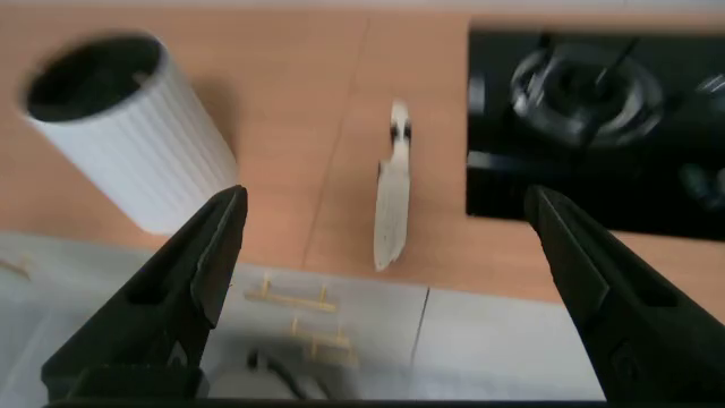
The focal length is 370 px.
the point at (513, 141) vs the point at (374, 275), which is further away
The point at (513, 141)
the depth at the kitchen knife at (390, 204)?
Roughly 43.6 centimeters
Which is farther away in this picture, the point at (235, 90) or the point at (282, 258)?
The point at (235, 90)
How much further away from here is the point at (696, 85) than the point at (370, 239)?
Roughly 7.7 centimeters
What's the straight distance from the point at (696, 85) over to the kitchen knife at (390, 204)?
Roughly 46.3 centimeters
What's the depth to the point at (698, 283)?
Roughly 37.8 centimeters
